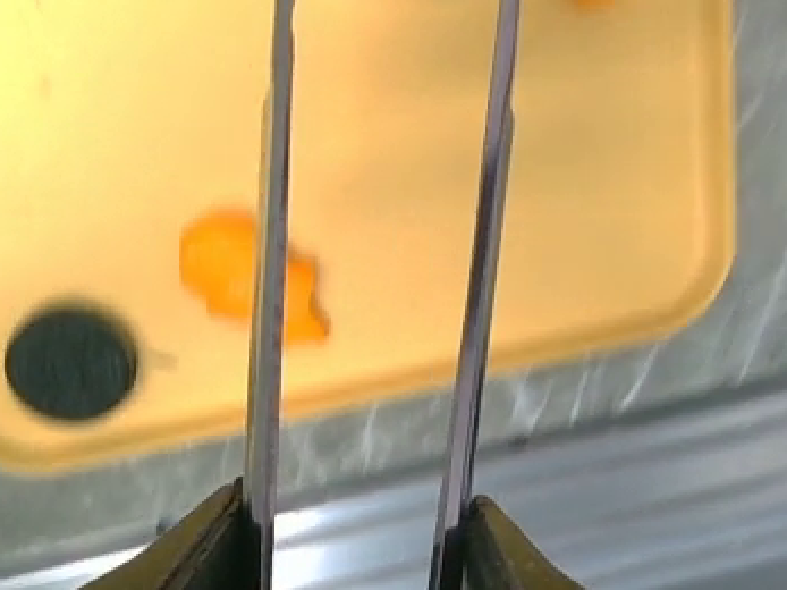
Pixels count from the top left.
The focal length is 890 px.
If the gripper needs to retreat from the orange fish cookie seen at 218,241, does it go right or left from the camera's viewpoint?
right
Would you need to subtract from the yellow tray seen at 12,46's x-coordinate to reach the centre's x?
no
